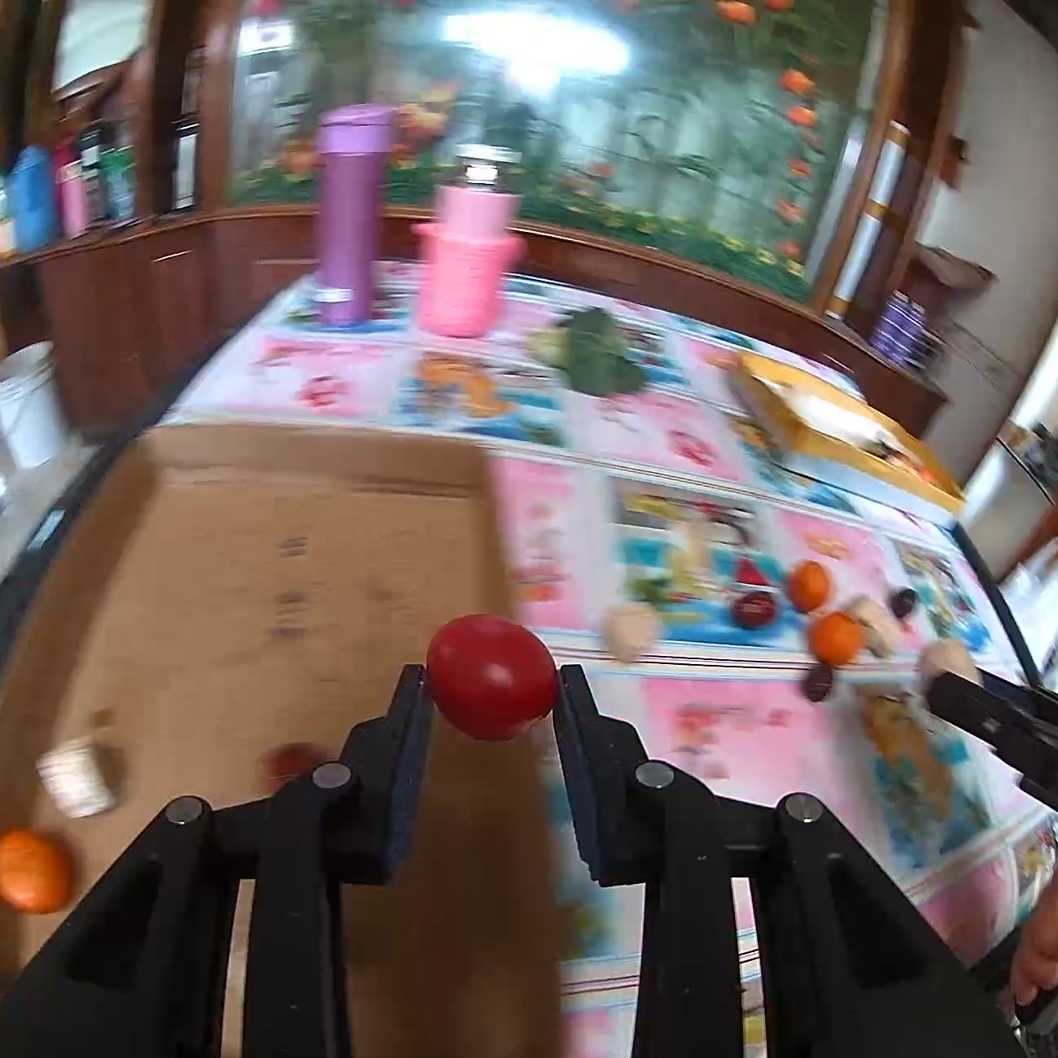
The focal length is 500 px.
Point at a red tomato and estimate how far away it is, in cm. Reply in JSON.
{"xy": [491, 678], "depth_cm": 11.0}
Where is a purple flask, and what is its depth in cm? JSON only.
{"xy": [349, 216], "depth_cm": 36.3}
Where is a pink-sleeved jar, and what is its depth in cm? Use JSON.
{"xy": [467, 261], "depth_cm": 38.9}
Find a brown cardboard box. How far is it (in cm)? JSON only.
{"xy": [235, 587], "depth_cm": 21.7}
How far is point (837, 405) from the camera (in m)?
0.506
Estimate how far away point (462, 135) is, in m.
0.962
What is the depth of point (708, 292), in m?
1.149
